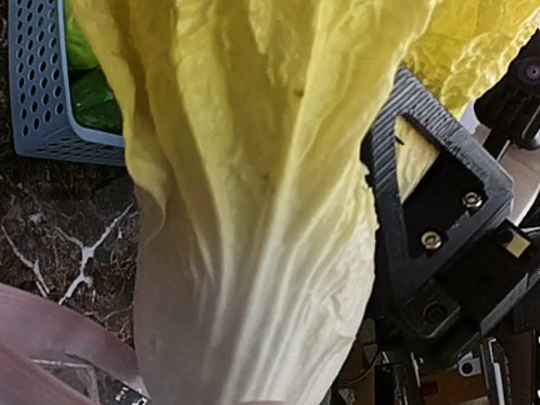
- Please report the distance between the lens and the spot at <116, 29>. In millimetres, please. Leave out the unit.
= 72
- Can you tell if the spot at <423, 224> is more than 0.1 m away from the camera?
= yes
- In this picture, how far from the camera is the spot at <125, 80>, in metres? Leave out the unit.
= 0.076
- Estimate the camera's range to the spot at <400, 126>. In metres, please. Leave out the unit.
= 0.120
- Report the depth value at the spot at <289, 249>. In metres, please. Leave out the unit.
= 0.089
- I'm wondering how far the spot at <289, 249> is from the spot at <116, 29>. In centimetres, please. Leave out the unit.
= 5.6
